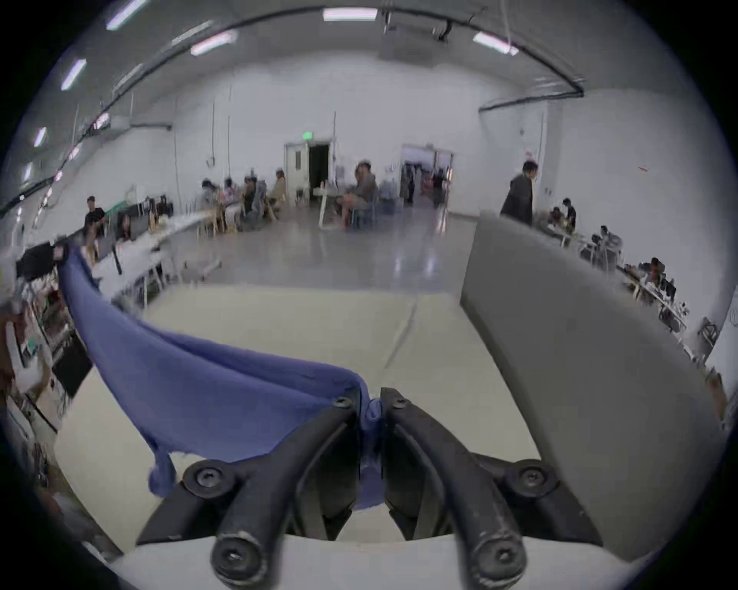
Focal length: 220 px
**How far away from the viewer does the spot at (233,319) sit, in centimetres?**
~94.6 cm

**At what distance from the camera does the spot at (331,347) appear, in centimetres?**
~84.6 cm

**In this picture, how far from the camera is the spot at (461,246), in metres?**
~3.997 m

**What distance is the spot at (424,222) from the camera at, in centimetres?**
~538.0 cm

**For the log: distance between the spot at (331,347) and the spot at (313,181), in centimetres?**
~649.1 cm

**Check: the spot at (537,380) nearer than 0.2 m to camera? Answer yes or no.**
No

